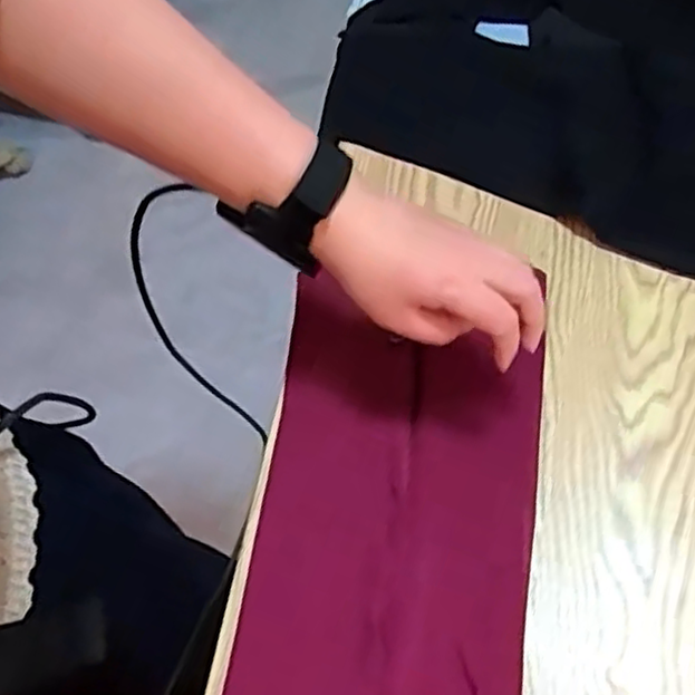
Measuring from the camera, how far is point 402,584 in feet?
1.611

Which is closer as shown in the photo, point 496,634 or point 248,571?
point 496,634

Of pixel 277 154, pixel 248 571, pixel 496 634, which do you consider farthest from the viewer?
pixel 248 571

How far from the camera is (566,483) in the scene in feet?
1.621

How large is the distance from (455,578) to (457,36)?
1.650ft

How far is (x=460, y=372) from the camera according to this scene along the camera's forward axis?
0.539 m

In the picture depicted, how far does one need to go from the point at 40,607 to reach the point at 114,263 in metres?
1.315

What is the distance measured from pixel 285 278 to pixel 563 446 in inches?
40.94

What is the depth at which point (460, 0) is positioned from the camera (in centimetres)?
71.7

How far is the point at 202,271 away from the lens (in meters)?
1.540

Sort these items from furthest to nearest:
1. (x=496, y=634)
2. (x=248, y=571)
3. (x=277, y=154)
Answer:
(x=248, y=571), (x=496, y=634), (x=277, y=154)

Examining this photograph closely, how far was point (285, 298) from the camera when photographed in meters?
1.501

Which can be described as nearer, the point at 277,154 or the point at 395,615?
the point at 277,154

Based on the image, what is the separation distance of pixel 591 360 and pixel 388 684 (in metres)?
0.263

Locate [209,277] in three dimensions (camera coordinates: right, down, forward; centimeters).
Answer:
(-25.5, -13.3, 153.9)

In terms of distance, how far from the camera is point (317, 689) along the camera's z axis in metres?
0.469

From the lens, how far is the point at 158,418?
63.52 inches

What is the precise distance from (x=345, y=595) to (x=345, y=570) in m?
0.016

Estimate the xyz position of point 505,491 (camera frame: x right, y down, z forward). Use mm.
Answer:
(112, 100, 502)

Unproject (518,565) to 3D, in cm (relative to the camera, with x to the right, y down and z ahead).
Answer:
(11.5, 14.6, 48.0)

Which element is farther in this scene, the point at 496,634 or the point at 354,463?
the point at 354,463

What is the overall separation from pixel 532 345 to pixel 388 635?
209mm

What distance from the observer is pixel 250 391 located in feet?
5.011
